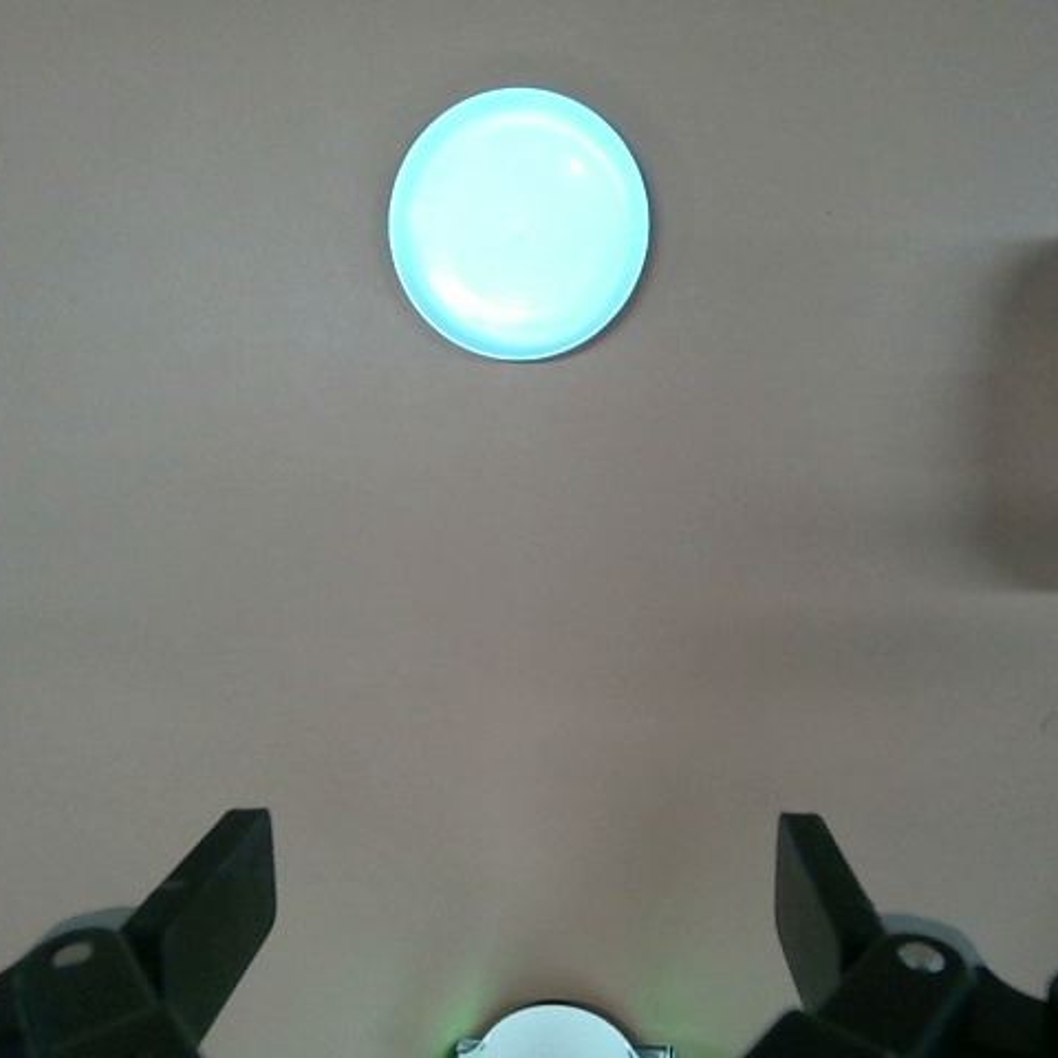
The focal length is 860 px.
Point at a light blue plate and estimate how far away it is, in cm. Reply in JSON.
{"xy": [519, 203], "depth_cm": 61.1}
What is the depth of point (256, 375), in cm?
64.9
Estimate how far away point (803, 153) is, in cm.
60.1
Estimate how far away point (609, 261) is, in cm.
61.1
